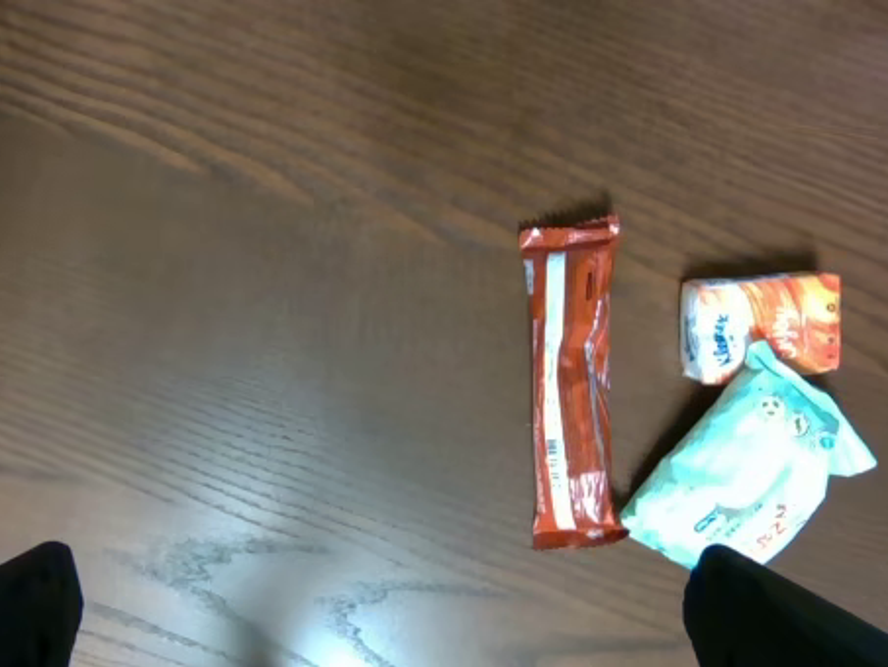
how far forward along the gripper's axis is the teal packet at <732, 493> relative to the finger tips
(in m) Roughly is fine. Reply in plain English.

To be level with the teal packet at <732, 493>, the gripper must still advance 0.19 m.

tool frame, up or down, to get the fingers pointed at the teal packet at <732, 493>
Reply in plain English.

To aim directly at the teal packet at <732, 493>, the end effector must shift, in its own frame, down.

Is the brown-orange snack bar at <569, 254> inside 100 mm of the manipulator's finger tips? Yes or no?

No

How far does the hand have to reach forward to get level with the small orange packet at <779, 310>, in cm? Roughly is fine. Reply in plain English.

The gripper's remaining advance to be level with the small orange packet at <779, 310> is 23 cm.

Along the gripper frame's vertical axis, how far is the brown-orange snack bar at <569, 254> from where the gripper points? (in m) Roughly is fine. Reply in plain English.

The gripper's vertical error to the brown-orange snack bar at <569, 254>, expressed in its own frame, is 0.03 m down.

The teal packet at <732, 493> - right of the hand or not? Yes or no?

Yes

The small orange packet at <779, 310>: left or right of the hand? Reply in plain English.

To reach the small orange packet at <779, 310>, the hand has to go right.

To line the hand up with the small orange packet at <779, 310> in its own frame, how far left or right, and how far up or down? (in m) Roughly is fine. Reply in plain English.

The in-plane displacement from the gripper axis to the small orange packet at <779, 310> amounts to 0.21 m right and 0.05 m down.

